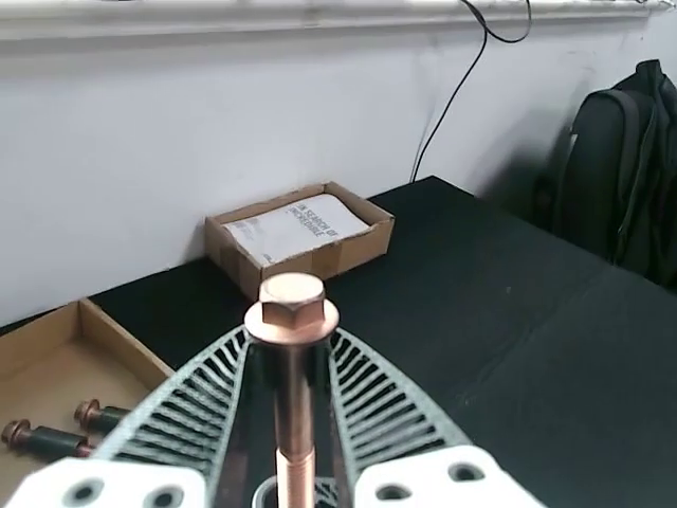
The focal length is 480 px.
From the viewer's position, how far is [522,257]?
2.012 feet

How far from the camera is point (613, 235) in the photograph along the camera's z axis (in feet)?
2.643

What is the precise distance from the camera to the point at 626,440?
39.8cm

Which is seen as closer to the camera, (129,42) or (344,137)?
(129,42)

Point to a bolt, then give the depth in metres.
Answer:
(293,307), 0.107 metres

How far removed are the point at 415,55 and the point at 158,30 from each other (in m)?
0.322

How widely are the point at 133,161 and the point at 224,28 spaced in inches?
5.51

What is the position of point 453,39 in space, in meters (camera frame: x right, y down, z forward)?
(0.157, -0.264, 0.615)

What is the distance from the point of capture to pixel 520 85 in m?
0.775

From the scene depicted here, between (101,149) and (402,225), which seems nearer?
(101,149)

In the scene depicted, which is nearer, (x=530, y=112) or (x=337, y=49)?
(x=337, y=49)

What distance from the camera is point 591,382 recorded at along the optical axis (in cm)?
45.0

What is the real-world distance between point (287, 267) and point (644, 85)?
76.4 cm

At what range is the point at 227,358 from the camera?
10.7 centimetres

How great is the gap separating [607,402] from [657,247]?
0.572 metres

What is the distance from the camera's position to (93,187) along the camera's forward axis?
41.7 centimetres

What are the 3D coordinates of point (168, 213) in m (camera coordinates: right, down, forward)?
(-0.161, -0.033, 0.481)

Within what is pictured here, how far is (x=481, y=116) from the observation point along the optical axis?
29.45 inches
